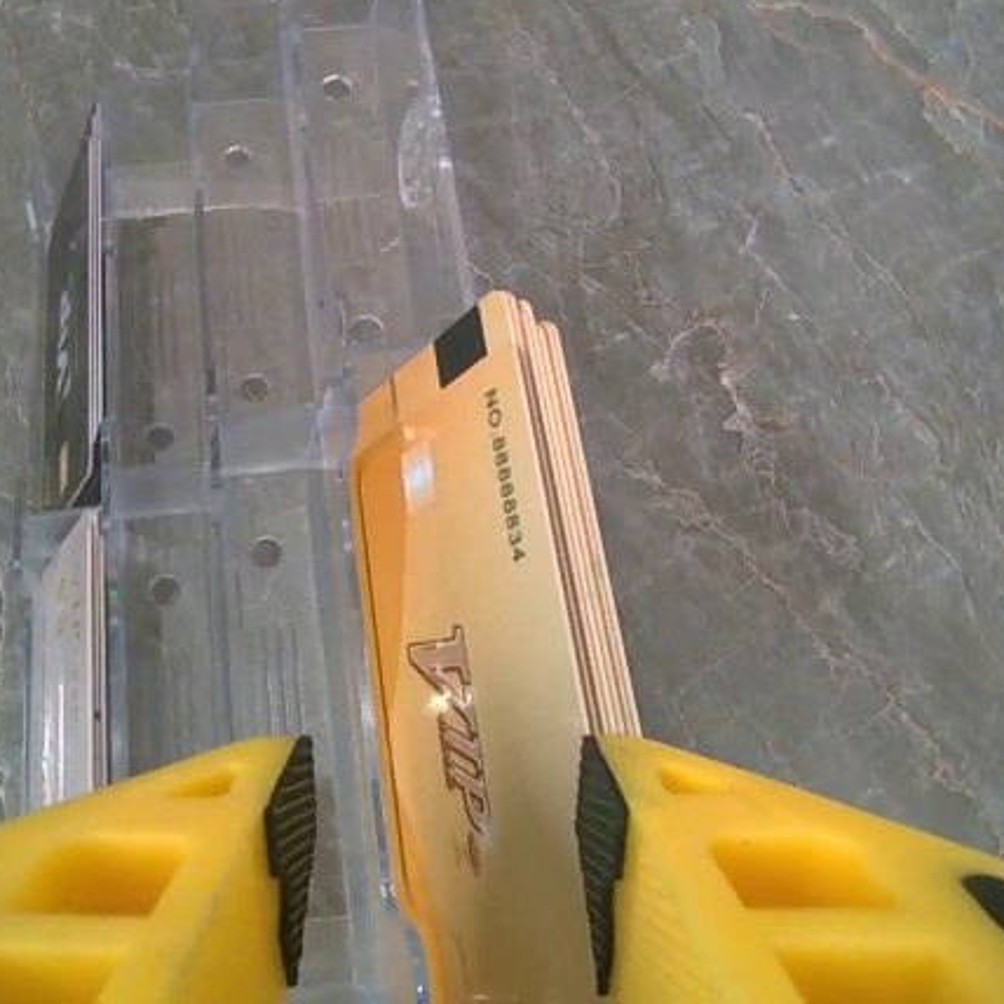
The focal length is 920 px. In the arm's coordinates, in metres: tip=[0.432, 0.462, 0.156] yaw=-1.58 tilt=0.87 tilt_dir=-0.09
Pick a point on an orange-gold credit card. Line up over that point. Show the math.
Orange-gold credit card: at (496, 653)
Going straight down, the gripper lands at: (422, 793)
Error right in the image ≈ 0.009 m
Error up in the image ≈ 0.018 m
Image right, in the arm's axes = (cos(yaw), sin(yaw)) = (cos(-1.58), sin(-1.58)) = (-0.009, -1.000)
Image up, in the arm's axes = (-sin(yaw), cos(yaw)) = (1.000, -0.009)
Move = error right * image right + error up * image up = 0.009 * (-0.009, -1.000) + 0.018 * (1.000, -0.009) = (0.018, -0.009) m
New position = tip + move = (0.432, 0.462) + (0.018, -0.009) = (0.450, 0.453) m
Distance to move = sqrt(0.018^2 + (-0.009)^2) = 0.02012 m
Lined up before moving (within 0.02 m)? 0.02012 >= 0.02, so no
